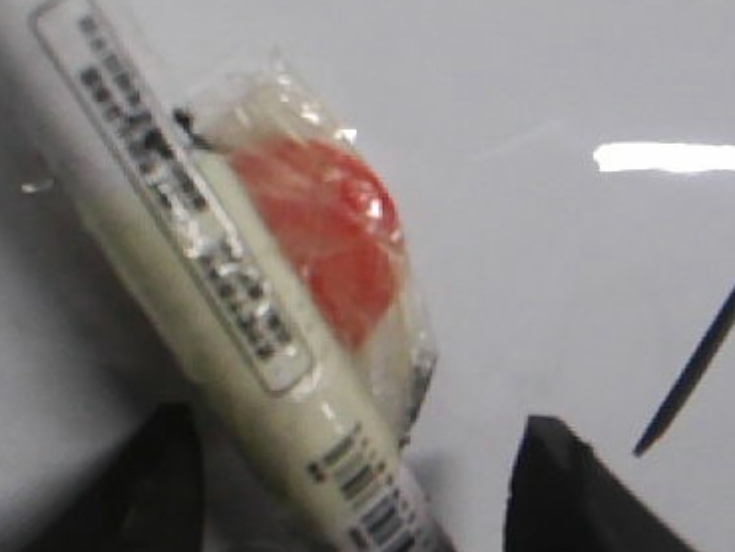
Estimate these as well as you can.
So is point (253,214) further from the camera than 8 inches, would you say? Nope.
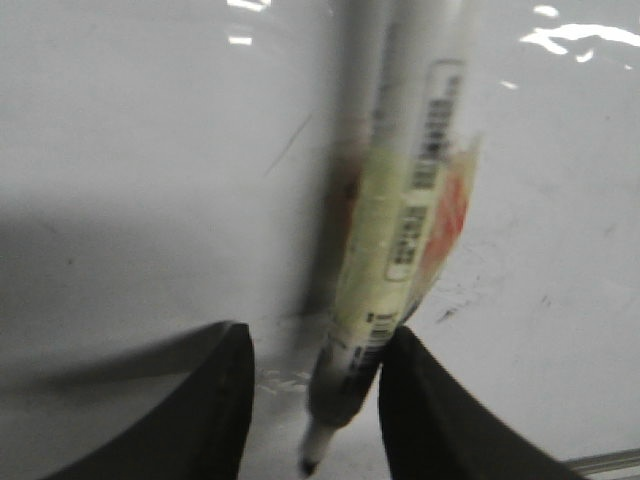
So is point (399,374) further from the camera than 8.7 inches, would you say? Nope.
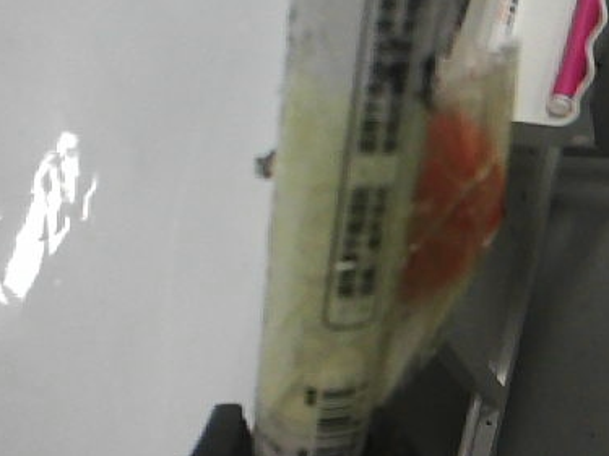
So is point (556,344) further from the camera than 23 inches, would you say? Yep.
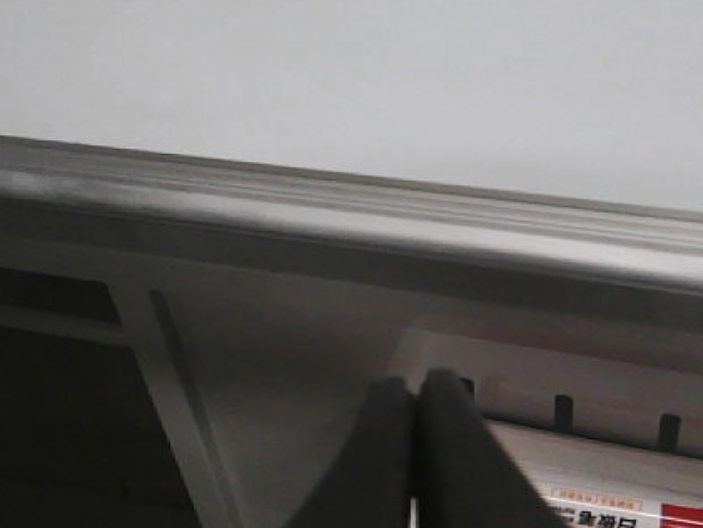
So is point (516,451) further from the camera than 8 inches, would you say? Yep.
